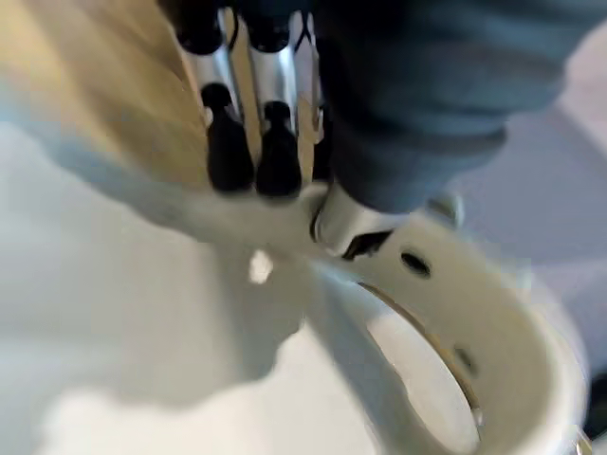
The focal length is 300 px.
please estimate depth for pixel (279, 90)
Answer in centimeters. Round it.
11 centimeters
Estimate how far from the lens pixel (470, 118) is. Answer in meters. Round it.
0.06 meters
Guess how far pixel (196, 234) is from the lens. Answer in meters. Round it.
0.18 meters
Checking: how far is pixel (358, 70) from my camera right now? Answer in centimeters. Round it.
6 centimeters
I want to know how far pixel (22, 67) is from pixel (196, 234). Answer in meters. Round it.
0.15 meters
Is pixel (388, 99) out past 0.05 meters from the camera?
Yes
